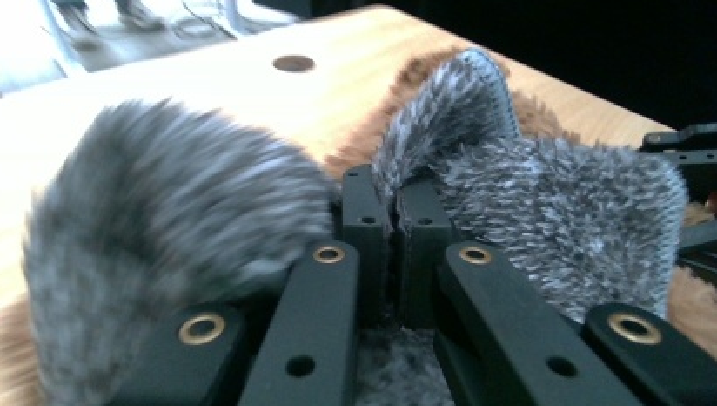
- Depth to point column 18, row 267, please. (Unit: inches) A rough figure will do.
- 8 in
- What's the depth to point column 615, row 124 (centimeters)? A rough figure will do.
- 40 cm
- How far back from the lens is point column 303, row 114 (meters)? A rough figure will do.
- 0.35 m
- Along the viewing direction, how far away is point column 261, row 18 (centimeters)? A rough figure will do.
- 196 cm
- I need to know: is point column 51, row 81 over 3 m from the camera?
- Nope
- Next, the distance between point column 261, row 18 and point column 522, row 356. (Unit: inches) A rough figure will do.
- 87 in
